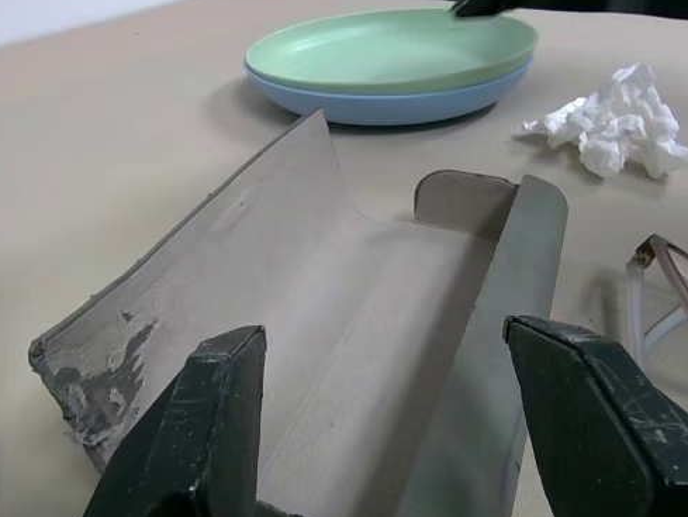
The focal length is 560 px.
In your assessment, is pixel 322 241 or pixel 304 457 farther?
pixel 322 241

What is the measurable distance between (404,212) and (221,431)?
0.573 ft

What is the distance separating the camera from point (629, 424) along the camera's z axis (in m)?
0.066

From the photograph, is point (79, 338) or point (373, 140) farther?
point (373, 140)

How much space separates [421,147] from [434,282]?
0.127m

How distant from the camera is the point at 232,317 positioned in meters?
0.145

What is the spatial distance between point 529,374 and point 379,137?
0.220 m

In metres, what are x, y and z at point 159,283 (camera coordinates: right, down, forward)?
(-0.039, 0.005, 0.117)

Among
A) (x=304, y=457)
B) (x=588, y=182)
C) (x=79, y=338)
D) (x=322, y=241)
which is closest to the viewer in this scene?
(x=79, y=338)

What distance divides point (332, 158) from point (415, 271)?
0.053 metres

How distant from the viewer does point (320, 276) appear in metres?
0.190

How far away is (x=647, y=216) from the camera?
9.27 inches

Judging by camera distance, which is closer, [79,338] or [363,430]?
[79,338]

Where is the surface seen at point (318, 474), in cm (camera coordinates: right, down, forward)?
(-0.6, 5.0, 12.6)

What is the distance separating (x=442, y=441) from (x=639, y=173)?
0.716ft

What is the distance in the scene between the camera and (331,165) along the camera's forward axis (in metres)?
0.204

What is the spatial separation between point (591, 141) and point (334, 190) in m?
0.125

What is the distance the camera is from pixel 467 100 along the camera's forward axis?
297mm

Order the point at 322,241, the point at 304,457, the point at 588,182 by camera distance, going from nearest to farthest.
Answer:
the point at 304,457
the point at 322,241
the point at 588,182

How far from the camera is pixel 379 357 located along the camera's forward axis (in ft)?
0.508

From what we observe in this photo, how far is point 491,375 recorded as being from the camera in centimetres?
11.1

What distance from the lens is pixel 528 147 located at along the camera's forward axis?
0.941 feet

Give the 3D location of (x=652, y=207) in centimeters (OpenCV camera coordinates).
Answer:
(13.2, -2.2, 24.1)
